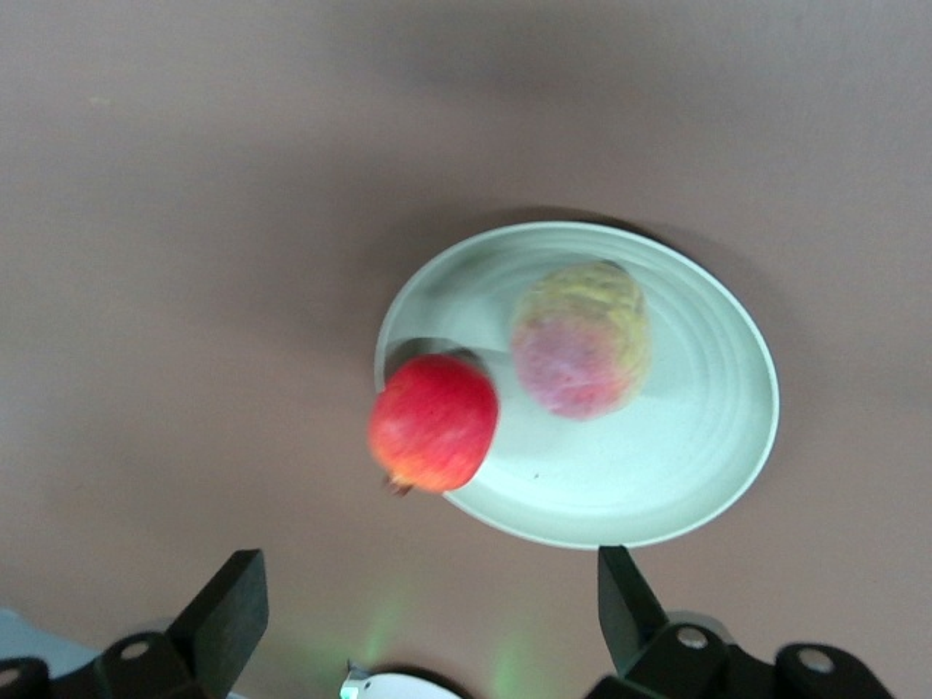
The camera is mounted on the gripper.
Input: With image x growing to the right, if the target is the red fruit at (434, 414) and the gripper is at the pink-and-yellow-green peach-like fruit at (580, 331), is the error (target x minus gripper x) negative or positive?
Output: negative
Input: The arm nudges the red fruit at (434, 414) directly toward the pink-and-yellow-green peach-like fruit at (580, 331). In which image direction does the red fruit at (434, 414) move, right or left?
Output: right
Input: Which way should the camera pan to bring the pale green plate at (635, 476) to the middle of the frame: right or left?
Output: right
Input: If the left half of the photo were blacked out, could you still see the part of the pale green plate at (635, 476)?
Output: yes
